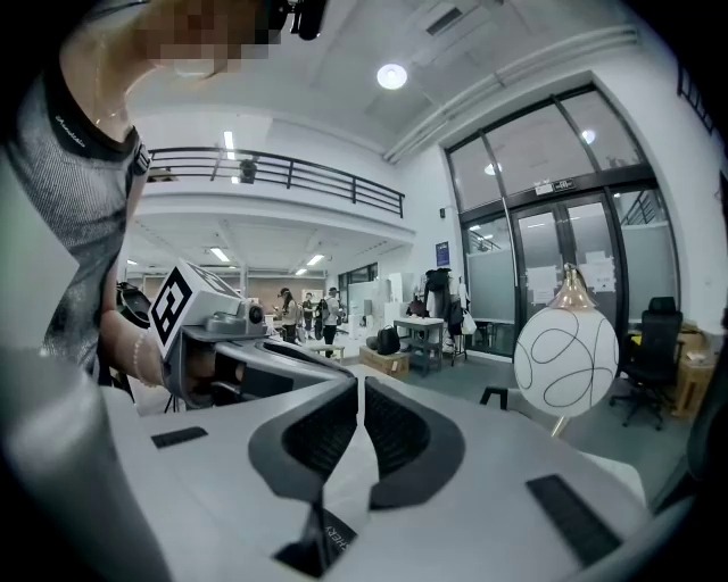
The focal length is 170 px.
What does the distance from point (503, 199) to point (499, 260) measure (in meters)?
1.044

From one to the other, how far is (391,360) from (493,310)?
1947 millimetres

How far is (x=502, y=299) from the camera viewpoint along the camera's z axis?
236.8 centimetres

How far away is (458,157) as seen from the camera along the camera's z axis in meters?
2.775

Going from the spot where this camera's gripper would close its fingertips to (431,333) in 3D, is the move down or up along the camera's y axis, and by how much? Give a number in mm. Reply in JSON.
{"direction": "down", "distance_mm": 503}

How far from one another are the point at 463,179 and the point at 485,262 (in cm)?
178.1

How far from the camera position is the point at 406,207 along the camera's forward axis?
3.720 meters

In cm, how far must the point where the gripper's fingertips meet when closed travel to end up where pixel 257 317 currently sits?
12.1

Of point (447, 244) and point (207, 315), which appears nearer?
point (207, 315)

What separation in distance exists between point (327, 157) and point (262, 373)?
13.110 ft

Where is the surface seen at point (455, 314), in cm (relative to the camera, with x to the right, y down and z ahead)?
(143.2, 27.7, 245.6)

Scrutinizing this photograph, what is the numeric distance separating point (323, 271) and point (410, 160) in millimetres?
4204

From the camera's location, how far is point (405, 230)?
11.426ft

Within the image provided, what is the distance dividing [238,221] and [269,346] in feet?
9.582

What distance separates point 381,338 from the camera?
2.369m

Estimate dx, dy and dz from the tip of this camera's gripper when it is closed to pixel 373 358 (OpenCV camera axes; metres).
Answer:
(0.168, 0.871, 2.350)

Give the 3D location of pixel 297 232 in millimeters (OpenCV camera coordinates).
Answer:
(-1369, -1342, 3346)

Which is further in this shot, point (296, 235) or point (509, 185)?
point (296, 235)

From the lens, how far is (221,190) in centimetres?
169.8

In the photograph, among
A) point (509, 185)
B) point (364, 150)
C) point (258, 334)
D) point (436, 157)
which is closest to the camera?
point (258, 334)

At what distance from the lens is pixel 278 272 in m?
5.490

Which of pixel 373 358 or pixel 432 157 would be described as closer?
pixel 373 358

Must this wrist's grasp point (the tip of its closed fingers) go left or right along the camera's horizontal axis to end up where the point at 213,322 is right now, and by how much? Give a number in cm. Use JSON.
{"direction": "left", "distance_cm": 11.0}

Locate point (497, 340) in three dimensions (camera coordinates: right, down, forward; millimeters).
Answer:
(2285, 748, 2427)

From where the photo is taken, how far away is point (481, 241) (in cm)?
264.7

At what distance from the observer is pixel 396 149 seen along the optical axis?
3.288 metres

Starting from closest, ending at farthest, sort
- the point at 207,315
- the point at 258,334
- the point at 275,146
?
the point at 207,315, the point at 258,334, the point at 275,146
